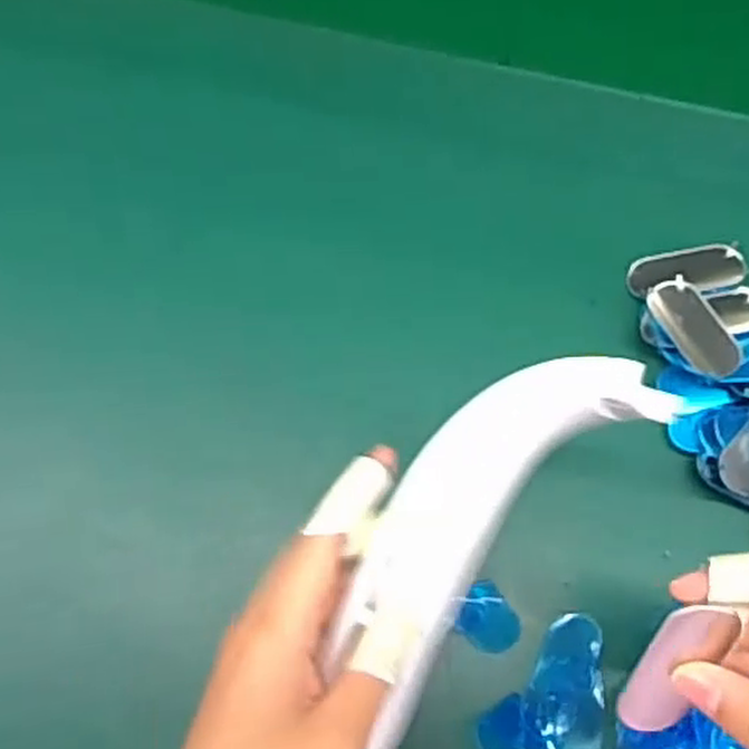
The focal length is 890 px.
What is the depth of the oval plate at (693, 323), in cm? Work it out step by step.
Endpoints: (660, 282), (728, 376)
Actual size ≈ 5.4 cm
Size in the image = √((728 − 660)² + (376 − 282)²) = 116 px
Depth = focal length × actual size / size in the image = 890 × 5.4 / 116 = 41.4 cm
